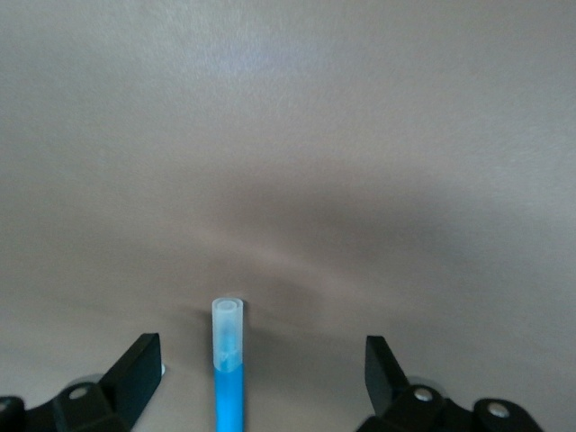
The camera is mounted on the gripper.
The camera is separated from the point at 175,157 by 16.0 cm.
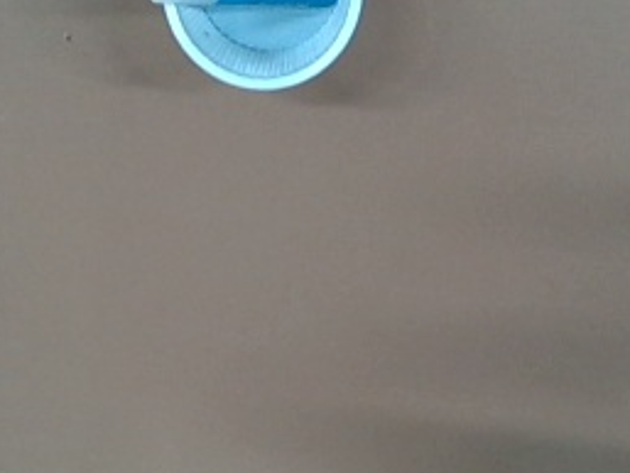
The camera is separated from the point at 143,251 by 56.4 cm.
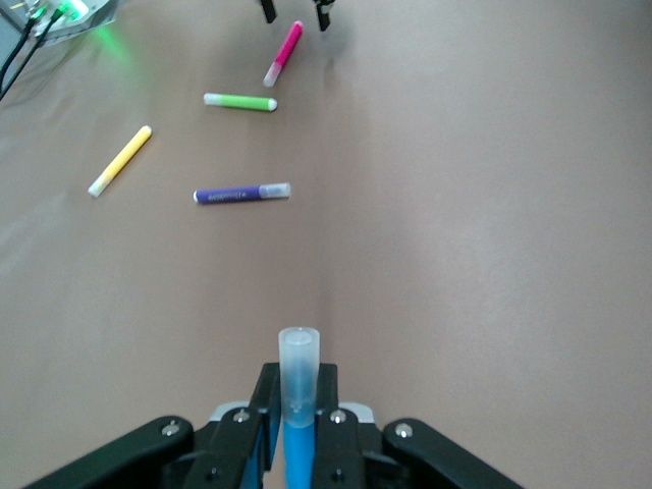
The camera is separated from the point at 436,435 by 10.9 cm.
